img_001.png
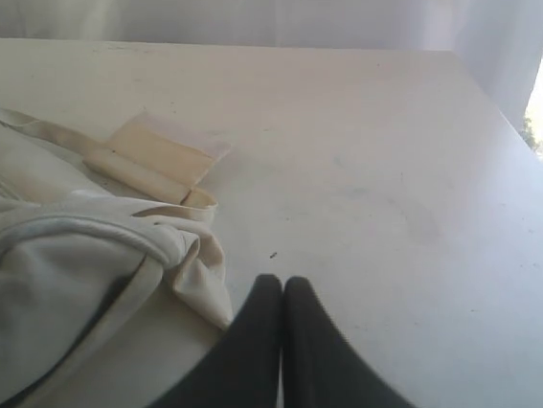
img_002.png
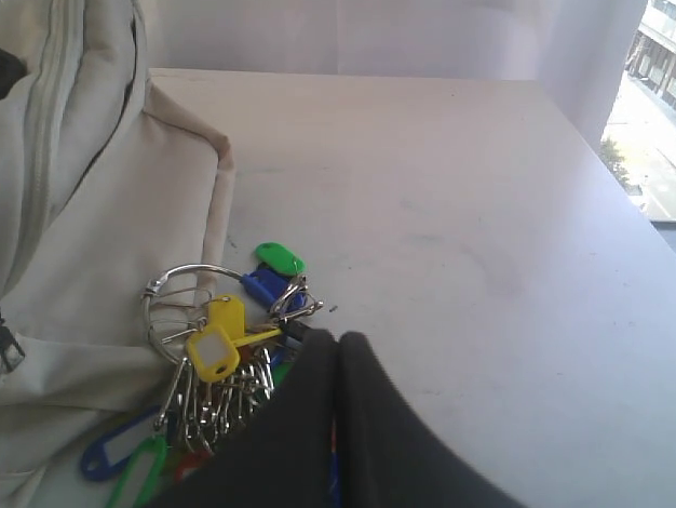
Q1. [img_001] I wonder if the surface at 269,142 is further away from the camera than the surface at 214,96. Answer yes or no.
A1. no

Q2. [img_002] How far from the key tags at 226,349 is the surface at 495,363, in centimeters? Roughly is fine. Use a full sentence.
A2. From the surface at 495,363 to the key tags at 226,349 it is 16 cm.

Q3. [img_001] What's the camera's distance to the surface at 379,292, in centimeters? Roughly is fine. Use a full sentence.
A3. The distance from the camera to the surface at 379,292 is 33 cm.

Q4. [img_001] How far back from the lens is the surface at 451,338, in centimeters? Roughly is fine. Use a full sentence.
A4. The depth of the surface at 451,338 is 30 cm.

